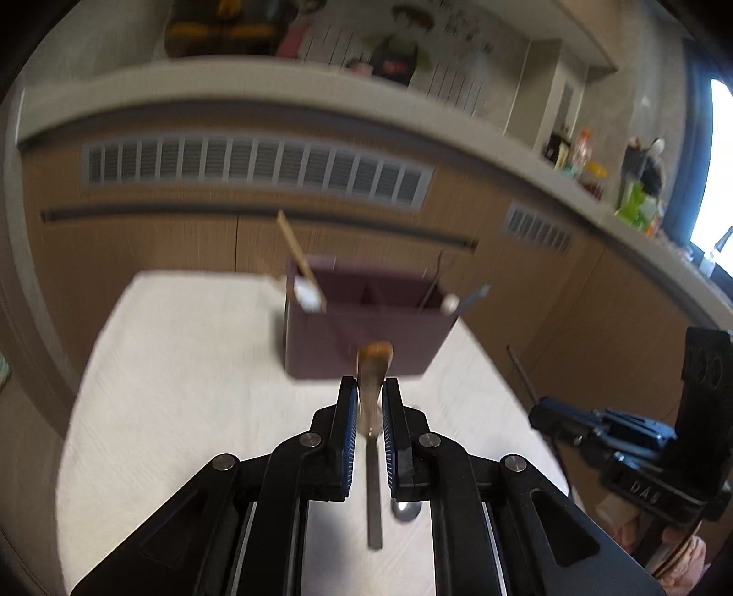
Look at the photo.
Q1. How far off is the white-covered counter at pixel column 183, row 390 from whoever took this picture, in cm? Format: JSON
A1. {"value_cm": 23.9}

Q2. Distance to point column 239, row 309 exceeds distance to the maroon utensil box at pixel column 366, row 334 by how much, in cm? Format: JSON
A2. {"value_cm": 8.3}

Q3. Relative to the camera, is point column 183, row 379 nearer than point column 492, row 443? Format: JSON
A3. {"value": true}

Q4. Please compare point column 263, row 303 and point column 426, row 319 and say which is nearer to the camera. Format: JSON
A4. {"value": "point column 426, row 319"}

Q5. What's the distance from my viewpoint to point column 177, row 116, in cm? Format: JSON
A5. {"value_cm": 25.8}

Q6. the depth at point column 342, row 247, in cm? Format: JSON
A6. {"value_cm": 46.9}

